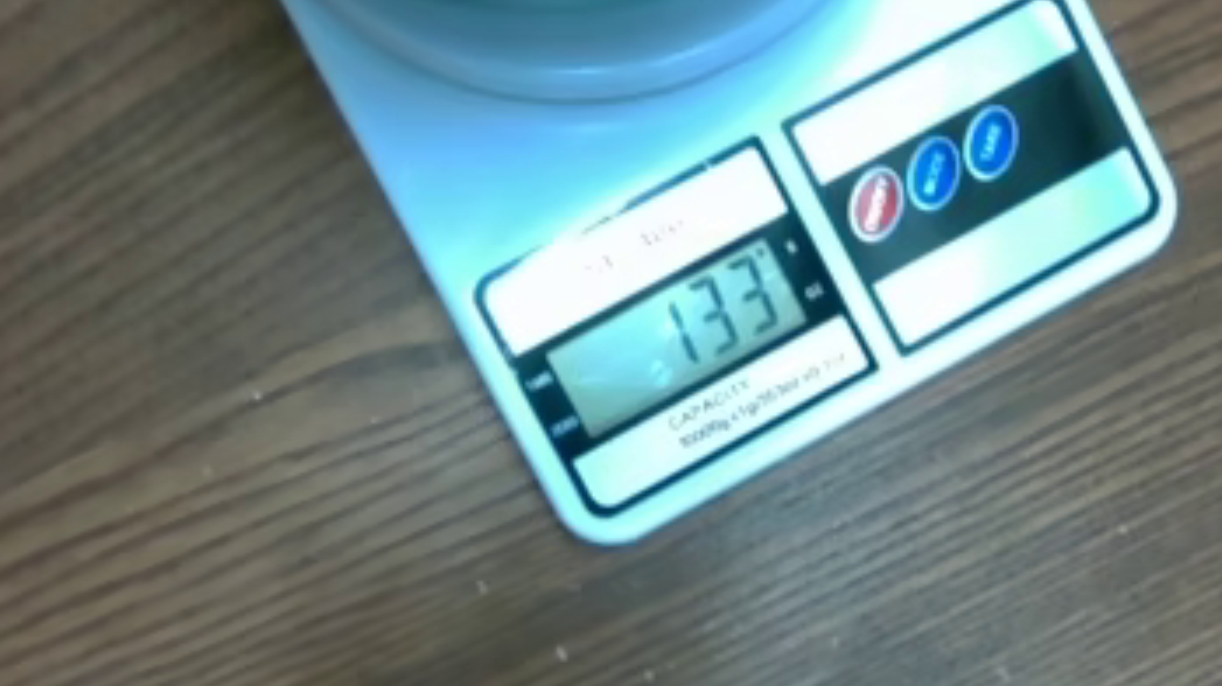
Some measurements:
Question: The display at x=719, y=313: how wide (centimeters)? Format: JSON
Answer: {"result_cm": 2.0}

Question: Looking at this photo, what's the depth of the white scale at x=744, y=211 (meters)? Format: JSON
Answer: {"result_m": 0.237}

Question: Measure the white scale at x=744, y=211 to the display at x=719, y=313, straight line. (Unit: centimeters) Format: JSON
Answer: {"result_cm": 2.2}

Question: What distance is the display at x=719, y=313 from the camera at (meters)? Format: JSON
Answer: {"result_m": 0.237}

